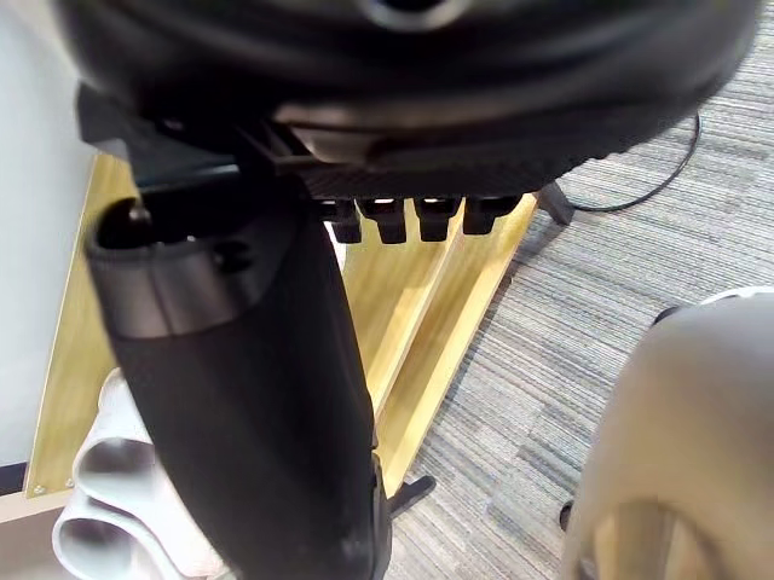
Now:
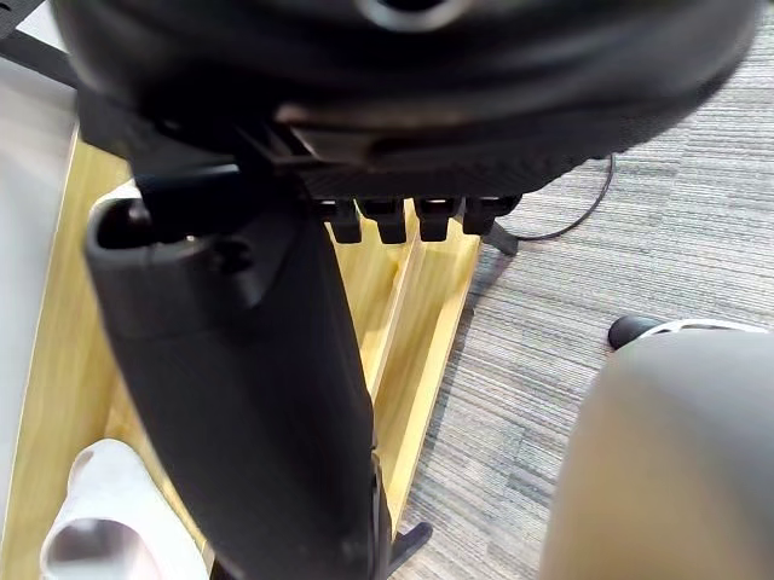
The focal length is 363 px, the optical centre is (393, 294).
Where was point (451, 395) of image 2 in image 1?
[474, 361]
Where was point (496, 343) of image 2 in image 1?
[530, 316]
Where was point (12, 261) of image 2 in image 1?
[52, 168]
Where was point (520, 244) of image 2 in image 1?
[576, 214]
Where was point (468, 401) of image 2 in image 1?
[490, 370]
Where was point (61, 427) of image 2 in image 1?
[95, 343]
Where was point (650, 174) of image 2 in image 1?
[737, 154]
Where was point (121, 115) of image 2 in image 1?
on the gripper
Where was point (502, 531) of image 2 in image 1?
[504, 495]
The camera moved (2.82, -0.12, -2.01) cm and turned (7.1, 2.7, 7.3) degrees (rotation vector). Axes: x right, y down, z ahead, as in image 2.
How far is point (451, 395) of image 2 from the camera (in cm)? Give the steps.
Match in image 1: (474, 361)
Lens distortion: small
Without the rotation = (474, 361) rotated by (-7.1, -2.7, -7.3) degrees = (469, 398)
Shift in x = 469 - 451 = 18 px
Pixels from centre = 469 - 393 = 76 px
Depth = (focal length * move right - pixels from centre * move ahead) / shift = (363 * 2.82 - 76 * (-2.01)) / 18 = (1023.66 - (-152.76)) / 18 = 1176.42 / 18 = 65.4 cm
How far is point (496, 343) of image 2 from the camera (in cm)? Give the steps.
Match in image 1: (530, 316)
Lens distortion: small
Without the rotation = (530, 316) rotated by (-7.1, -2.7, -7.3) degrees = (517, 344)
Shift in x = 517 - 496 = 21 px
Pixels from centre = 517 - 393 = 124 px
Depth = (focal length * move right - pixels from centre * move ahead) / shift = (363 * 2.82 - 124 * (-2.01)) / 21 = (1023.66 - (-249.24)) / 21 = 1272.9 / 21 = 60.6 cm
